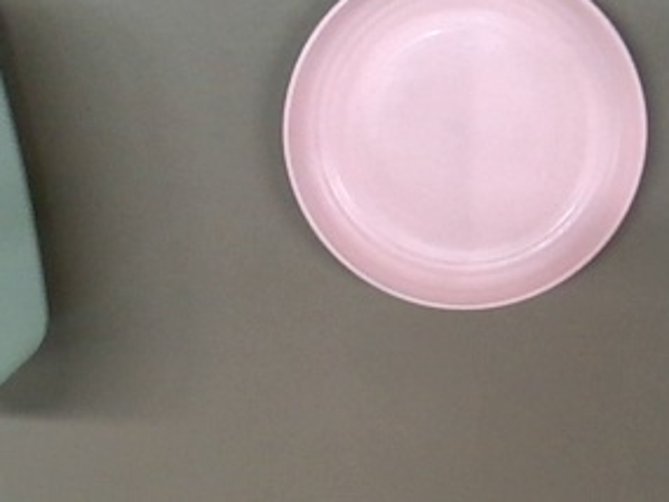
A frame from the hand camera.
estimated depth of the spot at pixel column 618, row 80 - 19.2 in
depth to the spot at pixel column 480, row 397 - 22.5 in
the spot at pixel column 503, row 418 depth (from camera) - 22.6 in
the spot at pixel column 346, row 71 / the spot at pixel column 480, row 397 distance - 8.6 in
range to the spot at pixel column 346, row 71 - 20.3 in
